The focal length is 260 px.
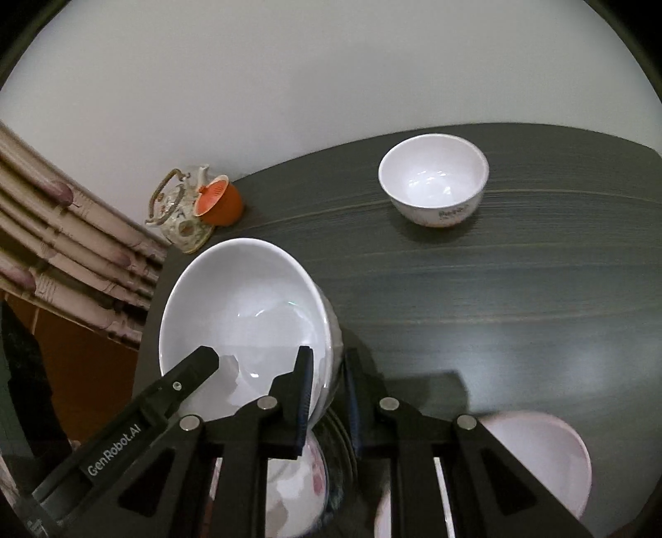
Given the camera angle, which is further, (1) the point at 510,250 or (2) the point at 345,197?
(2) the point at 345,197

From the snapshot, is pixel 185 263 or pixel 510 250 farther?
pixel 185 263

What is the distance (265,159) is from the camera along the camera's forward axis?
45.5 centimetres

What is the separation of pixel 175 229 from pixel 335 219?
309mm

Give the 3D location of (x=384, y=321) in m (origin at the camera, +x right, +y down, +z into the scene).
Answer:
(0.059, 0.038, 0.259)

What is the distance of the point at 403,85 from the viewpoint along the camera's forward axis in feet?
0.897

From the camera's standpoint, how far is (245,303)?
170mm

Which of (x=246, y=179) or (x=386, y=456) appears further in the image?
(x=246, y=179)

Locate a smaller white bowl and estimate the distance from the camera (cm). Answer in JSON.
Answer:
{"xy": [434, 182], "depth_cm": 27.4}

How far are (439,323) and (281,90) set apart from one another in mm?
393

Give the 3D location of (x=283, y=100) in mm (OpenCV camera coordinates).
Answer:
(-70, -295, 326)

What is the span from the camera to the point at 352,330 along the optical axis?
0.270 metres

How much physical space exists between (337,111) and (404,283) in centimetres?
29.3

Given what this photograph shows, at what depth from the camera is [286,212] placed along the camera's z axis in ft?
1.267

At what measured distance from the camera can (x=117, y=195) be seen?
0.569 meters

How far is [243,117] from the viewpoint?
359 mm

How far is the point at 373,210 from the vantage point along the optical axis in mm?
316

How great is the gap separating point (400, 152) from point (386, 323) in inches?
7.75
